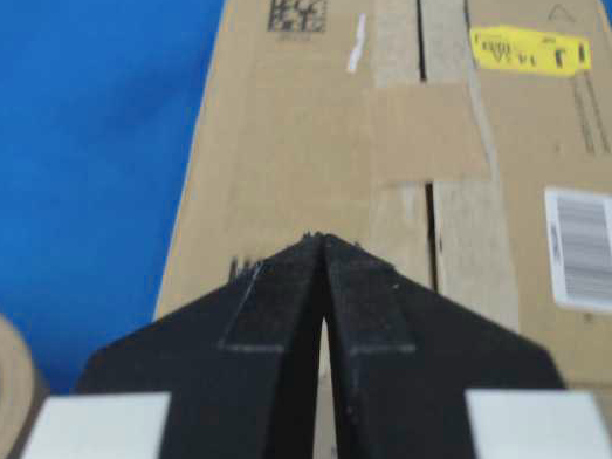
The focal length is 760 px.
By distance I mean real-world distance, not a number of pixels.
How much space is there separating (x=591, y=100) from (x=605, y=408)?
16.1 centimetres

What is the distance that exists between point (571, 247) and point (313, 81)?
0.15m

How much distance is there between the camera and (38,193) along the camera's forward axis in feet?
1.52

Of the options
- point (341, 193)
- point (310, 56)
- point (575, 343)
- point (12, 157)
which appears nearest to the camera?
point (575, 343)

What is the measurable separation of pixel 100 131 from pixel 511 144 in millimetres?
278

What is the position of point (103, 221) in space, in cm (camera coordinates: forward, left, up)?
(45.0, 11.9, 0.4)

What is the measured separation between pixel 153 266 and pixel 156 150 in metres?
0.09

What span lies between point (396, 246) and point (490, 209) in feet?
0.14

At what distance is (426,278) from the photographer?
0.959ft

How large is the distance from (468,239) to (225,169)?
0.11 m

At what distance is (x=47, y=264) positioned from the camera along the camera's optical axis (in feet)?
1.41

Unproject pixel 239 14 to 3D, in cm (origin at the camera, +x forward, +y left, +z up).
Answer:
(40.5, 3.5, 11.4)

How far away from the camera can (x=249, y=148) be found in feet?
1.13

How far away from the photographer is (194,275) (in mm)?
298

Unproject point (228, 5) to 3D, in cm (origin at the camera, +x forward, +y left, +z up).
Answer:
(41.0, 4.2, 12.1)

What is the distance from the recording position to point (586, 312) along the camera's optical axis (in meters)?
0.28

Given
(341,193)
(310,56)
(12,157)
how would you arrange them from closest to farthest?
(341,193)
(310,56)
(12,157)

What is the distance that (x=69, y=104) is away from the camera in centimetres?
51.4

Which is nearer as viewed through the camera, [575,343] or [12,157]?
[575,343]

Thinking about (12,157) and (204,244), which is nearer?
(204,244)

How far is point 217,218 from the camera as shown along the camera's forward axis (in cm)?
31.7

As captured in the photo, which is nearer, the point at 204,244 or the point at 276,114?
the point at 204,244

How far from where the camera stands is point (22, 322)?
1.328ft
